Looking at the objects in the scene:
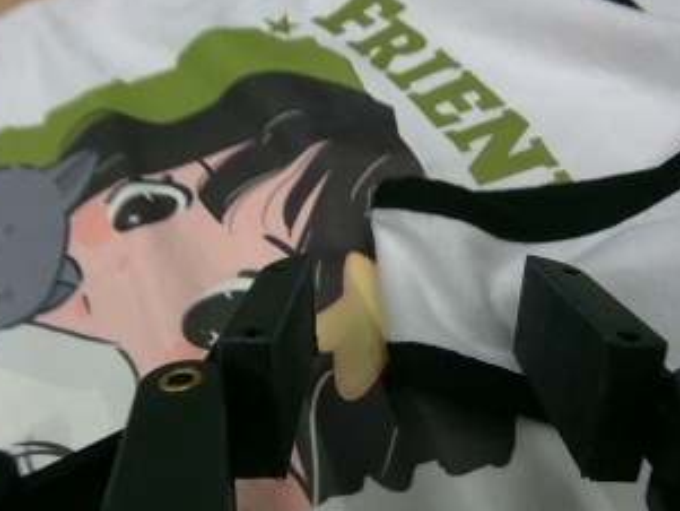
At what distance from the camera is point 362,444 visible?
0.10 m

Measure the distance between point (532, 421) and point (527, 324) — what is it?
26mm

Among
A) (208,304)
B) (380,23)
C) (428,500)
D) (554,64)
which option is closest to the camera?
(428,500)

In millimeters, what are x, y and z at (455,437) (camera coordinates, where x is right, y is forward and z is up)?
(24, 99, -37)

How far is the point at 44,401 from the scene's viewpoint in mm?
118

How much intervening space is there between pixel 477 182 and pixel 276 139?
63 mm

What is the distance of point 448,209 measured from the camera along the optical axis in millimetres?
114

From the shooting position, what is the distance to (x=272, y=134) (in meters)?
0.15

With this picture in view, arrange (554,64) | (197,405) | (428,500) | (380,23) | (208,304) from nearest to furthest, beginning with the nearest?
(197,405) < (428,500) < (208,304) < (554,64) < (380,23)

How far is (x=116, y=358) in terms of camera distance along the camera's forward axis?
0.12 metres

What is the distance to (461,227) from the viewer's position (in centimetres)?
11.3

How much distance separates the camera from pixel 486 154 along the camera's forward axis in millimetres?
139

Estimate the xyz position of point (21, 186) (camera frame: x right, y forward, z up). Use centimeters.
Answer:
(-9.9, 15.9, 2.1)

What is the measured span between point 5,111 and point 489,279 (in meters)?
0.18

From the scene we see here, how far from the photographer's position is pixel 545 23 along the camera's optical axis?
0.16m

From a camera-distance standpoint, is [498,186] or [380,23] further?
[380,23]

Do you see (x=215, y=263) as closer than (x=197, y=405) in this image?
No

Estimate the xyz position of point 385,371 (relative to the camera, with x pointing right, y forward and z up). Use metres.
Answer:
(0.010, 0.109, -0.026)

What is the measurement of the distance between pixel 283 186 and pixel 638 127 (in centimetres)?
10.3

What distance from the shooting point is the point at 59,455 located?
0.361 ft

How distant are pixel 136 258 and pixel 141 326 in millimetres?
20
